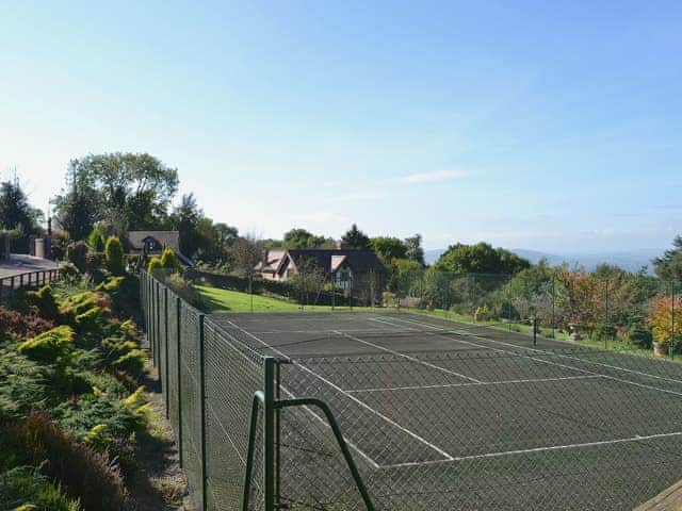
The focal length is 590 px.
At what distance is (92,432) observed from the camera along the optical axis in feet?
23.2

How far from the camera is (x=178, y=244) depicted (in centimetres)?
7062

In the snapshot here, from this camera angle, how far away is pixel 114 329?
16141mm

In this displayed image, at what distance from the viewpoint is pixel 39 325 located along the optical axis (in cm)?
1300

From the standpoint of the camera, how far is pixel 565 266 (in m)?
28.0

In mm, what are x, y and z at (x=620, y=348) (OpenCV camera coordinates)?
(10665, 3555, 22578)

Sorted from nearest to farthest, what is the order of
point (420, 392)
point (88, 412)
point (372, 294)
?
1. point (88, 412)
2. point (420, 392)
3. point (372, 294)

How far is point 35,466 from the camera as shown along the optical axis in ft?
18.6

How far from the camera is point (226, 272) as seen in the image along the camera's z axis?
5666 cm

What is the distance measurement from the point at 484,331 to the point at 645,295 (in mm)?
7260

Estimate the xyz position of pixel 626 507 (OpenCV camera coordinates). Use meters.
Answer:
(3.35, 2.97, 6.97)

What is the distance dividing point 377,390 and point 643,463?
608 cm

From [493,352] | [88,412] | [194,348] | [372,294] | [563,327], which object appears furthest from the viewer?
[372,294]

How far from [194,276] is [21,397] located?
38.0 meters

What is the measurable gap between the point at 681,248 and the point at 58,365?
75536mm

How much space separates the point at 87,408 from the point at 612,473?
7415 millimetres

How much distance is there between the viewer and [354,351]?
67.0 ft

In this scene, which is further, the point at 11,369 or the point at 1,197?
the point at 1,197

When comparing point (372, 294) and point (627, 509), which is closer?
point (627, 509)

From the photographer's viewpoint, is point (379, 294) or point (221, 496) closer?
point (221, 496)

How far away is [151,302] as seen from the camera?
1481 cm

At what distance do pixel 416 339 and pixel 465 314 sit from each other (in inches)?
392

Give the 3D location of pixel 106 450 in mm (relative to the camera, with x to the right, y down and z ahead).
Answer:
(-2801, 2331, 7059)
